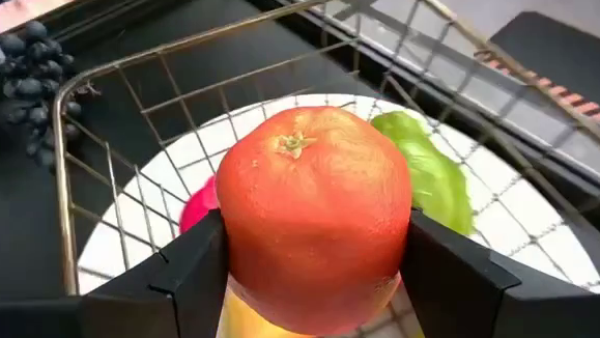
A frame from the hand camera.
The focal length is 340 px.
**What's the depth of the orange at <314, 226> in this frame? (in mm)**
Maybe 88 millimeters.

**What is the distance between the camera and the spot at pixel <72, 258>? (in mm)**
It's 126 millimeters away.

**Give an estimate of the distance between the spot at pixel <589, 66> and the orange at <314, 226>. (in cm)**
Looks like 194.5 centimeters.

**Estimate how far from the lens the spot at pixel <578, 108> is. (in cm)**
Around 137.3 centimeters.

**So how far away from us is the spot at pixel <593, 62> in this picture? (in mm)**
Roughly 1511 millimeters from the viewpoint.

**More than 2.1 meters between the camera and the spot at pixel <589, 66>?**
no

